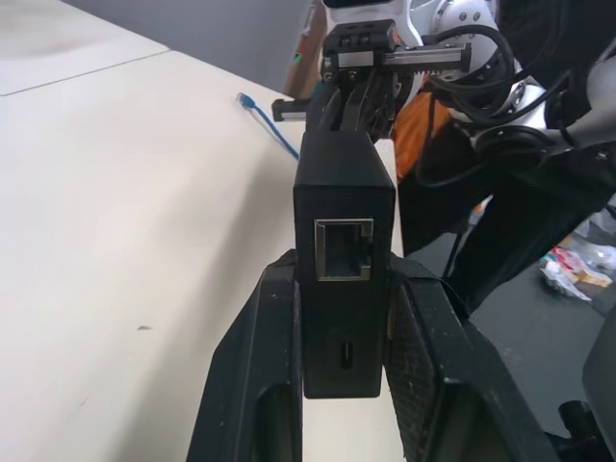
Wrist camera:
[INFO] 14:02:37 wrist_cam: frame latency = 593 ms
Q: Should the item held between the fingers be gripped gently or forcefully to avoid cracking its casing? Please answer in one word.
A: Gently
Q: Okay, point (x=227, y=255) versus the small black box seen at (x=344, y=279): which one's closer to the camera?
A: small black box seen at (x=344, y=279)
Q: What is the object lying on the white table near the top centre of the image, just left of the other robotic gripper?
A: A blue cable
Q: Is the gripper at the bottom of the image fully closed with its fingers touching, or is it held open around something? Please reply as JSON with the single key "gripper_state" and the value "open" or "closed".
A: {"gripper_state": "open"}
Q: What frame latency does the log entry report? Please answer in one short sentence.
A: The reported frame latency is 593 ms.
